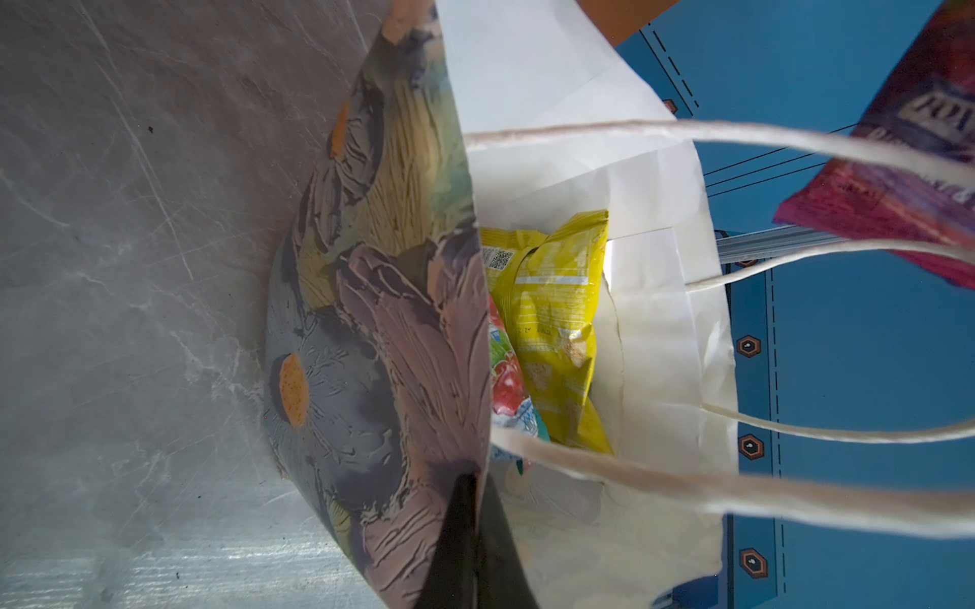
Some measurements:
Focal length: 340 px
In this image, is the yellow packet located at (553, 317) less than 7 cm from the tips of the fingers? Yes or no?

No

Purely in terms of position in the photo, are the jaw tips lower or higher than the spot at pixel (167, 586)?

Higher

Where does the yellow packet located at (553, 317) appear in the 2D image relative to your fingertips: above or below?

Above

